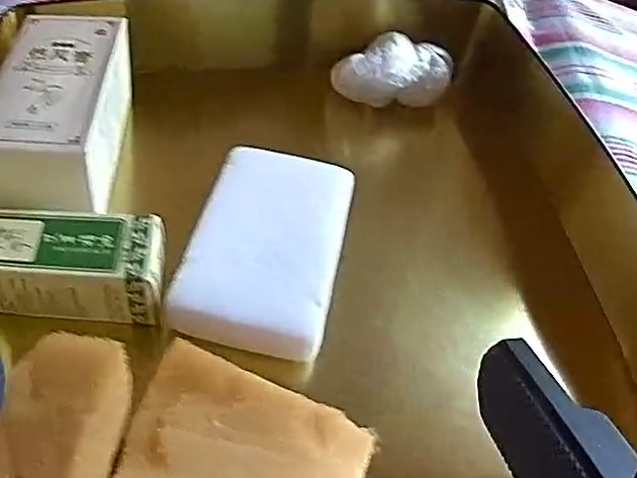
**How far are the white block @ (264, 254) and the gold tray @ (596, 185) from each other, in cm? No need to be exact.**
16 centimeters

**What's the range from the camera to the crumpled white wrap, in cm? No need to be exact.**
31 centimeters

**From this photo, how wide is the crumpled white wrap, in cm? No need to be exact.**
4 centimeters

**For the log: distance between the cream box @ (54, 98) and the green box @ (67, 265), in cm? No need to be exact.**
7 centimeters

